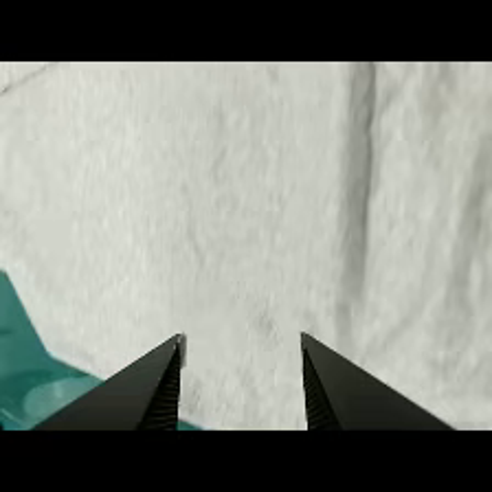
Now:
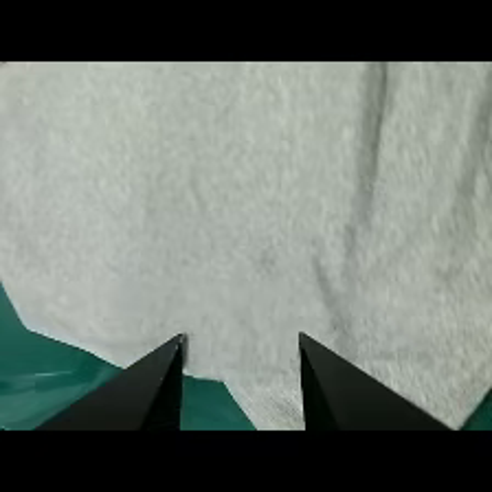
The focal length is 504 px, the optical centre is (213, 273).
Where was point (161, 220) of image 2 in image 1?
[162, 268]
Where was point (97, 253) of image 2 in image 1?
[107, 291]
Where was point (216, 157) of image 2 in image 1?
[210, 210]
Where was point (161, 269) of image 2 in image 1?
[165, 314]
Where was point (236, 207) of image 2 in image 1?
[232, 264]
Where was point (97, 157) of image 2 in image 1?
[98, 197]
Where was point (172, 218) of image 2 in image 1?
[172, 267]
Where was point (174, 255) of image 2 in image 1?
[177, 303]
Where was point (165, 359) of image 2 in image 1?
on the gripper
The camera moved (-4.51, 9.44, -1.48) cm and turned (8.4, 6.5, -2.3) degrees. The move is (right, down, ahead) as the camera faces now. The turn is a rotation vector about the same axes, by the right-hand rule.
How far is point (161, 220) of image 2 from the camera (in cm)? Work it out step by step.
Same point in image 1: (162, 268)
Lens distortion: small
Corrected for the turn = (162, 268) rotated by (-8.4, -6.5, 2.3) degrees = (101, 340)
Parallax in y = 340 - 220 = 120 px
Pixels from centre = 340 - 273 = 67 px
Depth = (focal length * move down - pixels from centre * move ahead) / parallax = (504 * 9.44 - 67 * (-1.48)) / 120 = (4757.76 - (-99.16)) / 120 = 4856.92 / 120 = 40.5 cm
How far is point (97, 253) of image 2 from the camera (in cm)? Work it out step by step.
Same point in image 1: (107, 291)
Lens distortion: small
Corrected for the turn = (107, 291) rotated by (-8.4, -6.5, 2.3) degrees = (41, 362)
Parallax in y = 362 - 253 = 109 px
Pixels from centre = 362 - 273 = 89 px
Depth = (focal length * move down - pixels from centre * move ahead) / parallax = (504 * 9.44 - 89 * (-1.48)) / 109 = (4757.76 - (-131.72)) / 109 = 4889.48 / 109 = 44.9 cm
